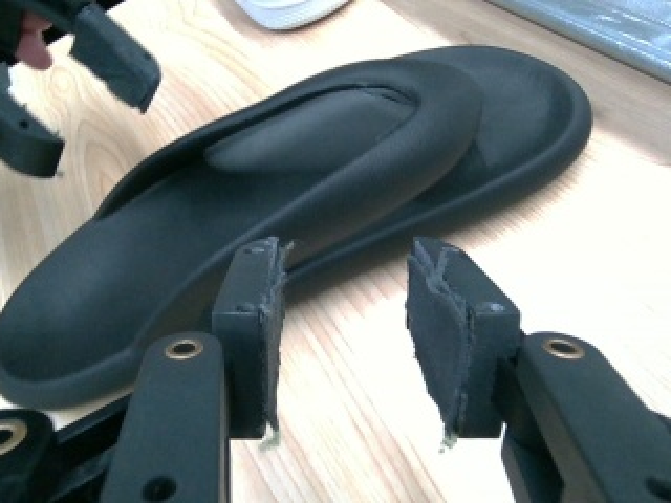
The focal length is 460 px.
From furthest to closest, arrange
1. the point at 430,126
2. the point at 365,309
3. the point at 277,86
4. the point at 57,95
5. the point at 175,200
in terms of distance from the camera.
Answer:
1. the point at 57,95
2. the point at 277,86
3. the point at 175,200
4. the point at 365,309
5. the point at 430,126

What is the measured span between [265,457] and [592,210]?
16.3cm

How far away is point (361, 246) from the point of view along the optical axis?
17.8 centimetres

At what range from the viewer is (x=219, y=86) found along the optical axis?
0.299 metres

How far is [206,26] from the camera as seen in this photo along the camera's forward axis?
344 mm

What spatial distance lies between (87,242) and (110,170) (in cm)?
8.6

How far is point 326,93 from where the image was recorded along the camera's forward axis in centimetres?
18.5

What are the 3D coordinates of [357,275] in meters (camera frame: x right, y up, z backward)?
(0.009, -0.010, -0.200)

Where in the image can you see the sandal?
[284, 198]

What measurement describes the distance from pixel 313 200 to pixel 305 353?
6.7cm

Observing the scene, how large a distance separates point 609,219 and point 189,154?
0.597ft

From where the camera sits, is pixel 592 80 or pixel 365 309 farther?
pixel 592 80

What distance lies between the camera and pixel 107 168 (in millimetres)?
279

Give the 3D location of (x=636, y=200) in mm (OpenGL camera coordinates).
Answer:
(122, 21, -191)

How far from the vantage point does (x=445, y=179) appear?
0.621ft

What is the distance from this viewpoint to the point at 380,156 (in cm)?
15.6

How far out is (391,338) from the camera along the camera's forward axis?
182 mm

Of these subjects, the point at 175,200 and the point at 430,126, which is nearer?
the point at 430,126
